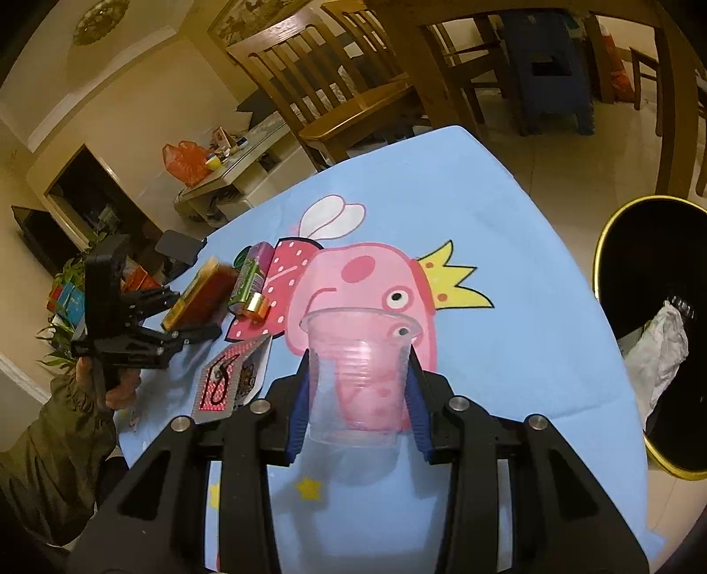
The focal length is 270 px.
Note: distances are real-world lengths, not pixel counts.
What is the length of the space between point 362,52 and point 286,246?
1.168 meters

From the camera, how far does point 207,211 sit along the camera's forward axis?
1932mm

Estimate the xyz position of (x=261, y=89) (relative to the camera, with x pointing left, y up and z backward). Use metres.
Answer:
(0.368, 0.748, -0.799)

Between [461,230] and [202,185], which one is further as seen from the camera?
[202,185]

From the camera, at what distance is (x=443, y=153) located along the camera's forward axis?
0.255 meters

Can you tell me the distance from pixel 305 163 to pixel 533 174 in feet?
3.845

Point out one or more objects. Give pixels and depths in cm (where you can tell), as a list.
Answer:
- clear plastic cup (358, 375)
- low side table (229, 172): 112.5 cm

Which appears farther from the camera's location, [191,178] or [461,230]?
[191,178]

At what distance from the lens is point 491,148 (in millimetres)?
1014

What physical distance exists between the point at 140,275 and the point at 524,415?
2335mm

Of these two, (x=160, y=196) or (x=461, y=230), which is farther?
(x=160, y=196)

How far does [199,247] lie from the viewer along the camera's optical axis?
463mm

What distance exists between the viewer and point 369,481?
0.336 ft

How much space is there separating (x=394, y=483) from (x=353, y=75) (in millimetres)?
1265

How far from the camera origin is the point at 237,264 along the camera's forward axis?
296 millimetres

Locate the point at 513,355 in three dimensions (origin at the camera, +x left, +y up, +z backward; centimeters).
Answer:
(-7.6, -3.5, -11.4)

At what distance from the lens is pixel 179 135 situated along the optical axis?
96.82 inches

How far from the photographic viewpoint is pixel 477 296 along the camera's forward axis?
145mm
